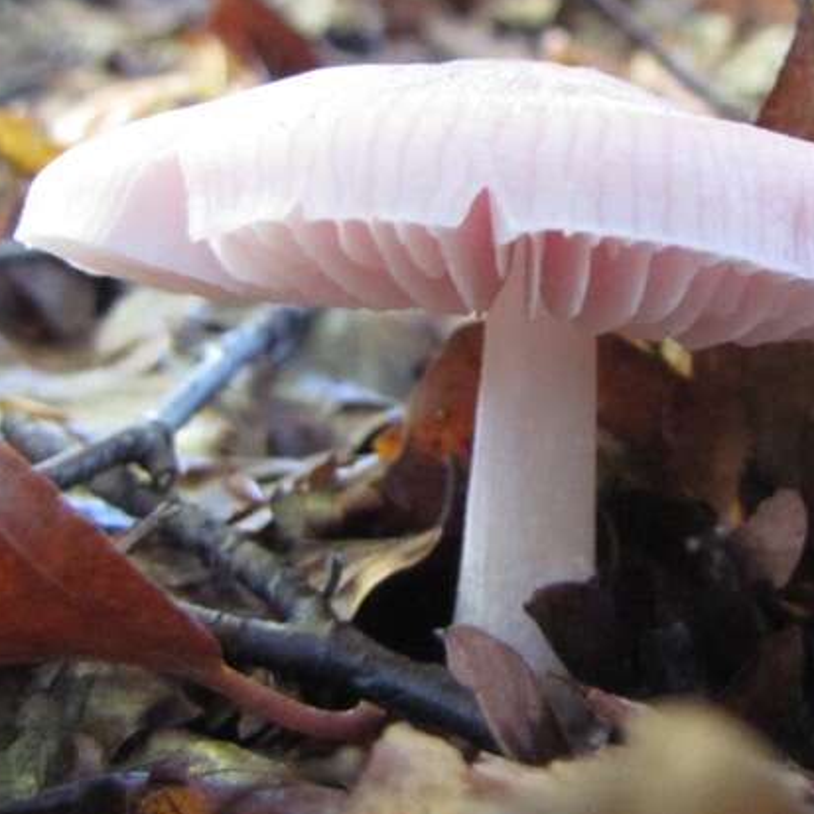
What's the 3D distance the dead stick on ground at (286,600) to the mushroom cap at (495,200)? 36mm
